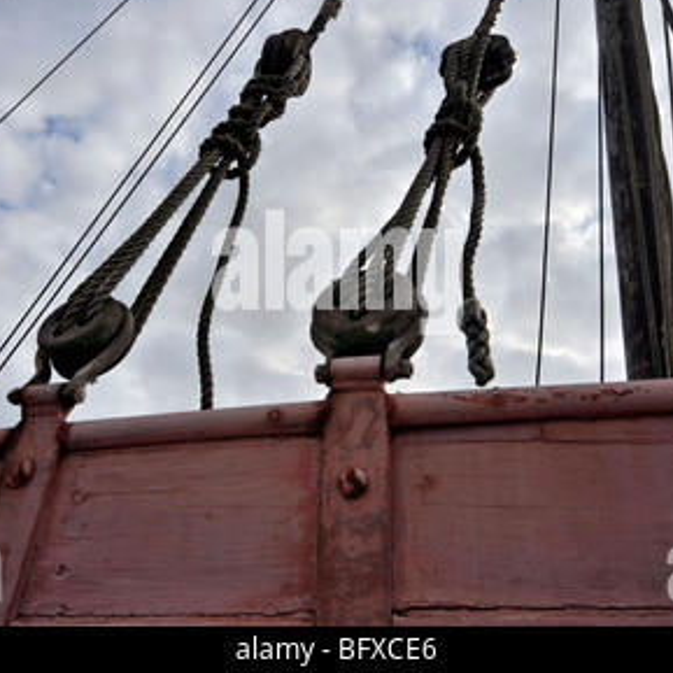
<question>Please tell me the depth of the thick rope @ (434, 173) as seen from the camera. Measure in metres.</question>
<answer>The thick rope @ (434, 173) sits 1.668 metres from the camera.</answer>
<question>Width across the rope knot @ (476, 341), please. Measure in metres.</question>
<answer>Side to side, the width of the rope knot @ (476, 341) is about 0.043 metres.</answer>
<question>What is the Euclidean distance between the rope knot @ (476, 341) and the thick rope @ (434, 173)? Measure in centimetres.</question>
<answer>The rope knot @ (476, 341) and the thick rope @ (434, 173) are 41.9 centimetres apart.</answer>
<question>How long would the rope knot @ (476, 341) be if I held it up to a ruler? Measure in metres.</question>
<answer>The longest side of the rope knot @ (476, 341) is approximately 0.158 metres.</answer>
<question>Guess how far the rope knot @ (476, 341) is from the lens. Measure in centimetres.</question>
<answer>Seen from the camera, the rope knot @ (476, 341) lies at a depth of 142.9 centimetres.</answer>
